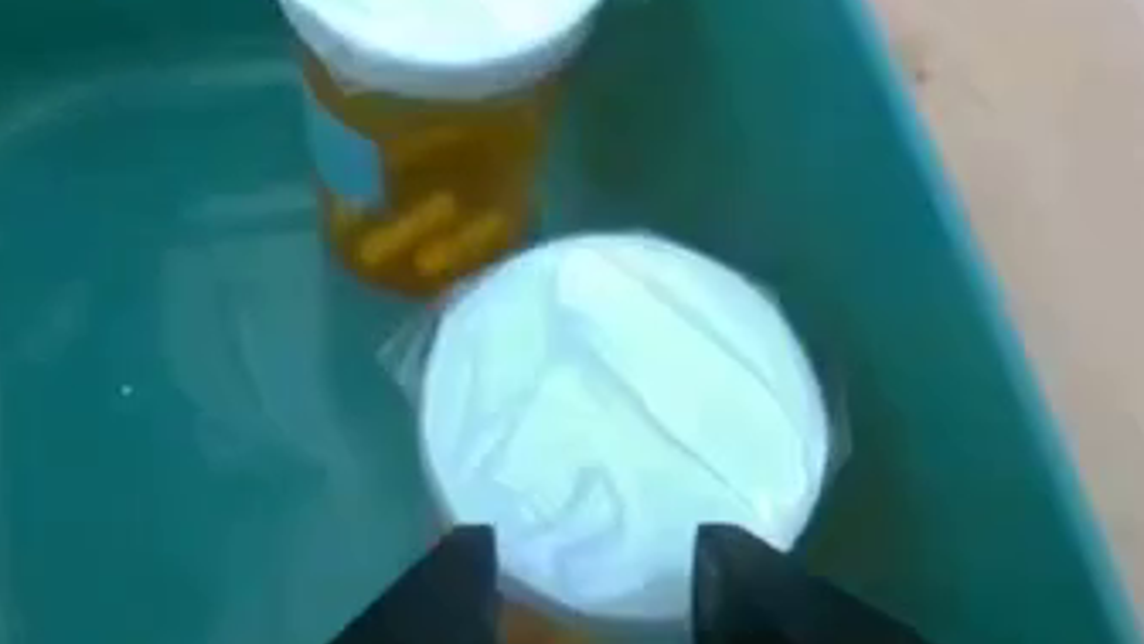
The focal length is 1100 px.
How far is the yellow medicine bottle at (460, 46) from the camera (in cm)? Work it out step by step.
Physical size ≈ 3.9 cm
Endpoints: (304, 79), (590, 19)
Size in pixels = √((590 − 304)² + (79 − 19)²) = 292 px
Depth = focal length × physical size / size in pixels = 1100 × 3.9 / 292 = 14.7 cm
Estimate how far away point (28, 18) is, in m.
0.190
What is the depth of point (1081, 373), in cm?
20.4
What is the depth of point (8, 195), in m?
0.197
